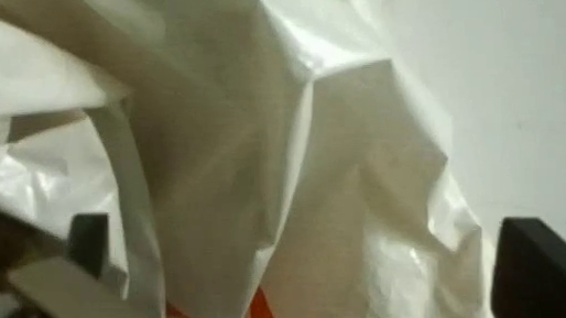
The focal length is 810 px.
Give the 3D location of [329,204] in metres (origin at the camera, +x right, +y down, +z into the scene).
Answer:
(0.010, 0.010, 0.177)

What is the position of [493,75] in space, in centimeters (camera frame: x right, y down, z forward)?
(5.3, -2.2, 21.8)

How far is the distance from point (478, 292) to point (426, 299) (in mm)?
11

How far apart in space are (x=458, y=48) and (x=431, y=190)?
0.055 meters

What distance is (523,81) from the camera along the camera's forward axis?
0.219 metres

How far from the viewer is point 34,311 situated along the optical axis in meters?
0.113

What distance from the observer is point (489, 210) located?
9.53 inches

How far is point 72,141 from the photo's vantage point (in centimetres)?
17.1

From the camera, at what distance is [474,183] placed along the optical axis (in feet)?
0.775

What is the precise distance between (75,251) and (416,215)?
73 mm

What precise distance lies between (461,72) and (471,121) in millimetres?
15

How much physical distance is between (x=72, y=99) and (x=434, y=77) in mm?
98

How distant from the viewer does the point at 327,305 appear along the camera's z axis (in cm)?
18.1

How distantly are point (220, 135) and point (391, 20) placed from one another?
2.45 inches

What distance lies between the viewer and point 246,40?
157 millimetres

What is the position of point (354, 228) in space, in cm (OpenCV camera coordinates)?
(1.5, 1.5, 17.6)

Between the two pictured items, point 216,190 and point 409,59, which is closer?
point 216,190

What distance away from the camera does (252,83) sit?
0.524ft

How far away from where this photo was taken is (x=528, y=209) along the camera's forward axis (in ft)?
0.793

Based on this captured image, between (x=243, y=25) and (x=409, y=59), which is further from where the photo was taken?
(x=409, y=59)
